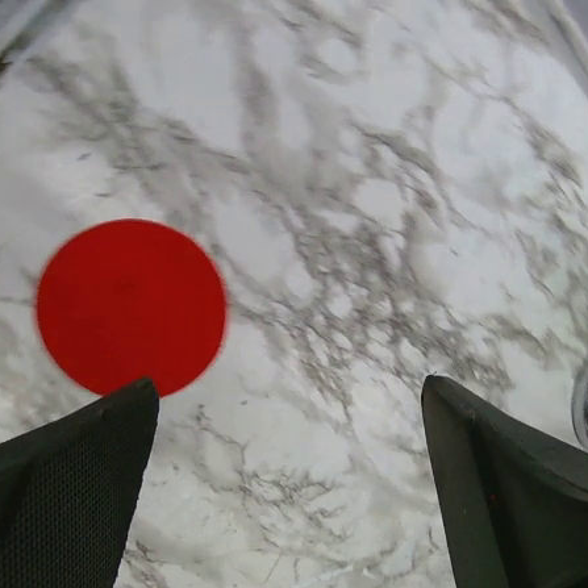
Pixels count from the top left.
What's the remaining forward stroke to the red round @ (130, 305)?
The red round @ (130, 305): 2.8 inches.
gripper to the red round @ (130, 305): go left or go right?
I'd say left.
